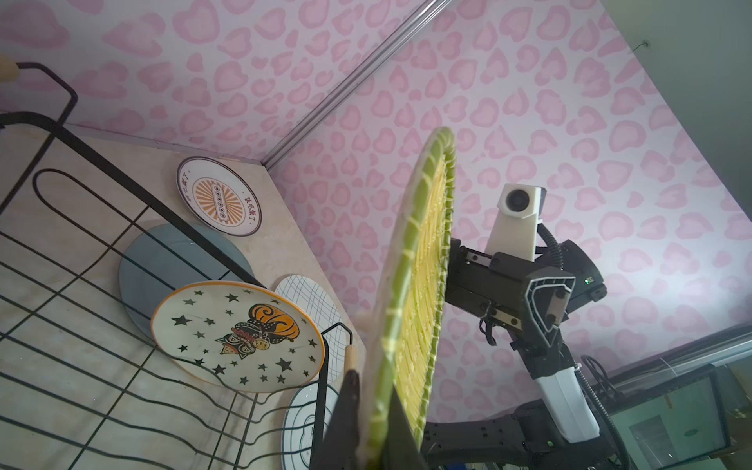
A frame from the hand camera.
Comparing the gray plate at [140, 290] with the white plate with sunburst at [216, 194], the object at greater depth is the white plate with sunburst.
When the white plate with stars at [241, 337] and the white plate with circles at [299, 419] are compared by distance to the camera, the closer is the white plate with stars.
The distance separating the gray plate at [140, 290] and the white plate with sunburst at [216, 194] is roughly 27.4 cm.
